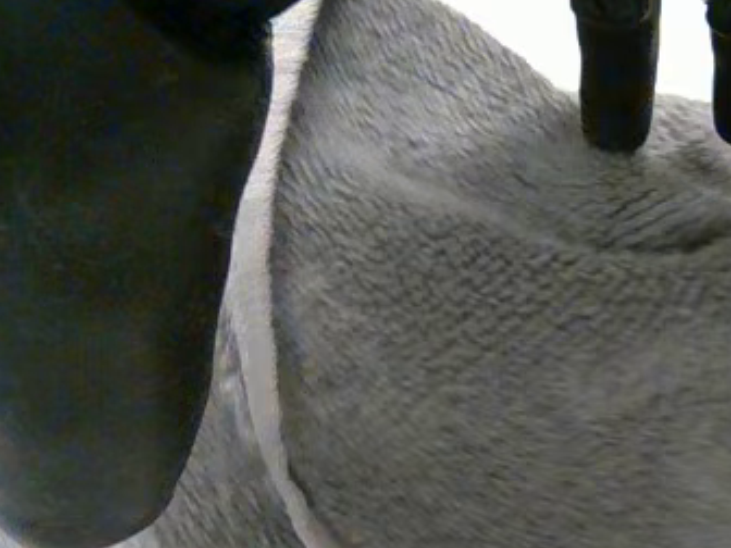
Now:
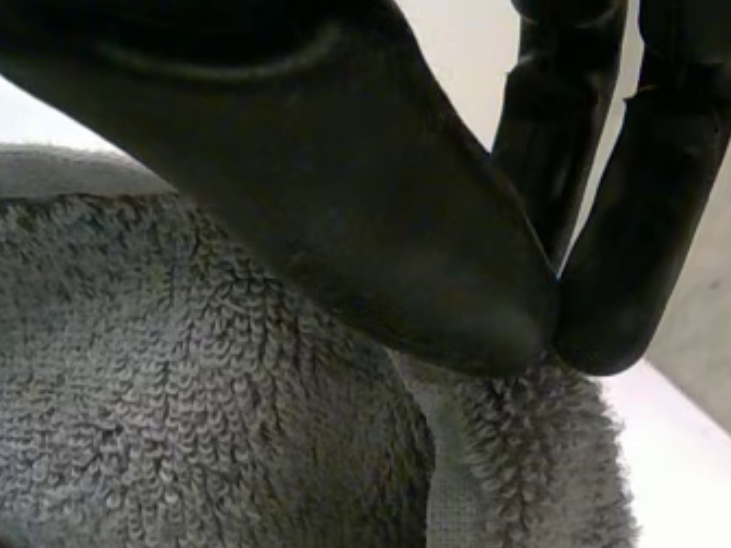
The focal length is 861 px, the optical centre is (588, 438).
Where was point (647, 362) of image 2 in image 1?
out of view
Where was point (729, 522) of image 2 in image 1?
out of view
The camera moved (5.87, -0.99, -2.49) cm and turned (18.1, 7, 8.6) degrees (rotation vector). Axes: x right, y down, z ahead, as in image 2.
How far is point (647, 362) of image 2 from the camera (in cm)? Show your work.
In image 1: out of view, so can't triangulate
Depth by eye ≈ 87.1 cm
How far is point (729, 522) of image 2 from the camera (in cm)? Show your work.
In image 1: out of view, so can't triangulate
Depth by eye ≈ 61.9 cm
